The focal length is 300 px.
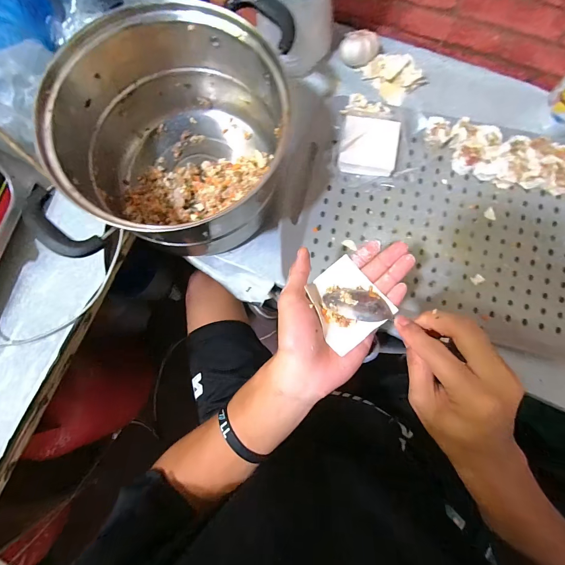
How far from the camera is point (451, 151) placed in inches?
17.46

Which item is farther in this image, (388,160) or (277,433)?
(388,160)

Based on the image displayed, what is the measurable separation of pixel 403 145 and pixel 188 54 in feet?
1.01

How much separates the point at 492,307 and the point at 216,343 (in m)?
0.43

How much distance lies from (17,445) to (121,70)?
491mm

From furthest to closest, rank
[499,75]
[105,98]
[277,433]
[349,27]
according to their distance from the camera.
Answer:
[349,27] > [499,75] > [105,98] > [277,433]

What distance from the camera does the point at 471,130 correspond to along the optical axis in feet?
1.40

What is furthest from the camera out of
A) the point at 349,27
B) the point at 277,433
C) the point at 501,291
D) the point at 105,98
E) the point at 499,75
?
the point at 349,27

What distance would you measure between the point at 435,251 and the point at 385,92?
255 millimetres

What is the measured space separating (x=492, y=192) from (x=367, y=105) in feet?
0.71

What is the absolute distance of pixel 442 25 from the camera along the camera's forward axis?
0.45 m

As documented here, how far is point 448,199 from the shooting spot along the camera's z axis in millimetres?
437

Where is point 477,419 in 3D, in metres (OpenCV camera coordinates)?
(0.138, 0.099, 0.215)

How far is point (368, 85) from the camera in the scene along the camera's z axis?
474 mm

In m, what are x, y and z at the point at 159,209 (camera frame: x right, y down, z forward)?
(-0.169, -0.100, 0.411)

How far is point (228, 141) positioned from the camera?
472mm

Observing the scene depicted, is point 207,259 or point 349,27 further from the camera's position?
point 349,27

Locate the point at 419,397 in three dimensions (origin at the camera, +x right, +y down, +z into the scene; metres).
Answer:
(0.117, 0.100, 0.259)

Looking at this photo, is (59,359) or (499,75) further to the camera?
(499,75)

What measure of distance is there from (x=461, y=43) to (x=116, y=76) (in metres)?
0.48

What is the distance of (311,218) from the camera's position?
0.43 meters

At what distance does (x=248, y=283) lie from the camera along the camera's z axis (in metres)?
0.43

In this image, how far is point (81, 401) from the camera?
26.99 inches
